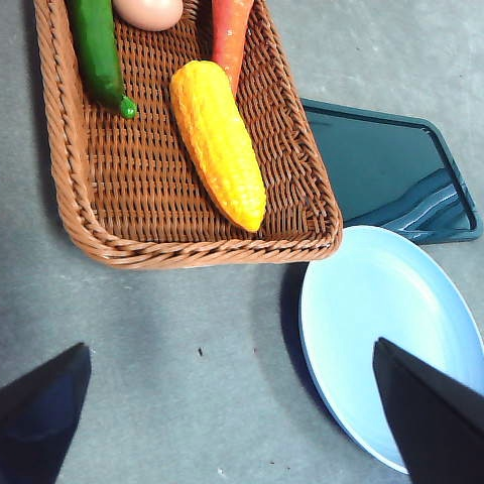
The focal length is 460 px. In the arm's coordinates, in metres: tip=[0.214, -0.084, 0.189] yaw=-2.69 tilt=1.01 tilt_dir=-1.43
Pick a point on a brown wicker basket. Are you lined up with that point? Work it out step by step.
Brown wicker basket: pixel (86, 193)
Spot straight below the gripper: (95, 452)
Error right in the image ≈ -0.040 m
Error up in the image ≈ 0.114 m
Image right, in the arm's axes = (cos(yaw), sin(yaw)) = (cos(-2.69), sin(-2.69)) = (-0.900, -0.436)
Image up, in the arm's axes = (-sin(yaw), cos(yaw)) = (0.436, -0.900)
Move = error right * image right + error up * image up = -0.040 * (-0.900, -0.436) + 0.114 * (0.436, -0.900) = (0.086, -0.085) m
Target = tip + move = (0.214, -0.084) + (0.086, -0.085) = (0.300, -0.169) m
Distance to move = sqrt(0.086^2 + (-0.085)^2) = 0.121 m
Lined up (within 0.02 m)? 0.121 >= 0.02, so no
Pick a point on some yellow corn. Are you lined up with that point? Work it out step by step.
Yellow corn: pixel (218, 144)
Spot straight below the gripper: (95, 452)
Error right in the image ≈ 0.041 m
Error up in the image ≈ 0.197 m
Image right, in the arm's axes = (cos(yaw), sin(yaw)) = (cos(-2.69), sin(-2.69)) = (-0.900, -0.436)
Image up, in the arm's axes = (-sin(yaw), cos(yaw)) = (0.436, -0.900)
Move = error right * image right + error up * image up = 0.041 * (-0.900, -0.436) + 0.197 * (0.436, -0.900) = (0.049, -0.195) m
Target = tip + move = (0.214, -0.084) + (0.049, -0.195) = (0.263, -0.279) m
Distance to move = sqrt(0.049^2 + (-0.195)^2) = 0.201 m
Lined up (within 0.02 m)? 0.201 >= 0.02, so no
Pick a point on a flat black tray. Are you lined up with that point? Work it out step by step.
Flat black tray: pixel (387, 166)
Spot straight below the gripper: (95, 452)
Error right in the image ≈ 0.266 m
Error up in the image ≈ 0.306 m
Image right, in the arm's axes = (cos(yaw), sin(yaw)) = (cos(-2.69), sin(-2.69)) = (-0.900, -0.436)
Image up, in the arm's axes = (-sin(yaw), cos(yaw)) = (0.436, -0.900)
Move = error right * image right + error up * image up = 0.266 * (-0.900, -0.436) + 0.306 * (0.436, -0.900) = (-0.106, -0.391) m
Target = tip + move = (0.214, -0.084) + (-0.106, -0.391) = (0.108, -0.475) m
Distance to move = sqrt((-0.106)^2 + (-0.391)^2) = 0.405 m
Lined up (within 0.02 m)? 0.405 >= 0.02, so no
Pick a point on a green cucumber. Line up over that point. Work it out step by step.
Green cucumber: pixel (97, 51)
Spot straight below the gripper: (95, 452)
Error right in the image ≈ -0.053 m
Error up in the image ≈ 0.251 m
Image right, in the arm's axes = (cos(yaw), sin(yaw)) = (cos(-2.69), sin(-2.69)) = (-0.900, -0.436)
Image up, in the arm's axes = (-sin(yaw), cos(yaw)) = (0.436, -0.900)
Move = error right * image right + error up * image up = -0.053 * (-0.900, -0.436) + 0.251 * (0.436, -0.900) = (0.157, -0.203) m
Target = tip + move = (0.214, -0.084) + (0.157, -0.203) = (0.371, -0.287) m
Distance to move = sqrt(0.157^2 + (-0.203)^2) = 0.257 m
Lined up before moving (within 0.02 m)? 0.257 >= 0.02, so no
